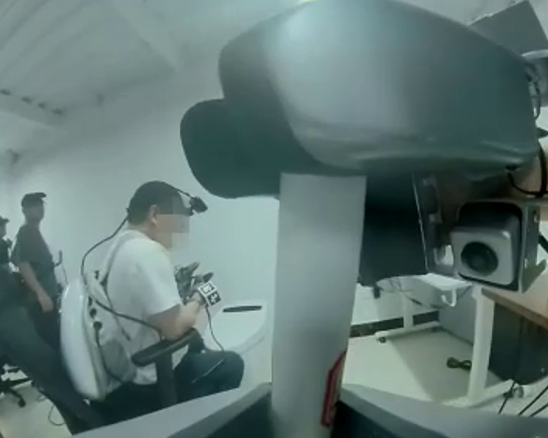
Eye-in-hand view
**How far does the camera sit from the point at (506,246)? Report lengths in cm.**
About 8.5 cm.

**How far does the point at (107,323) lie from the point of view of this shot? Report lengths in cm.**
About 68.5 cm.

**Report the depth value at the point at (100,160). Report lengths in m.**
About 2.309 m.

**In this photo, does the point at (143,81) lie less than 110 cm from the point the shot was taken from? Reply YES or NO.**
NO.

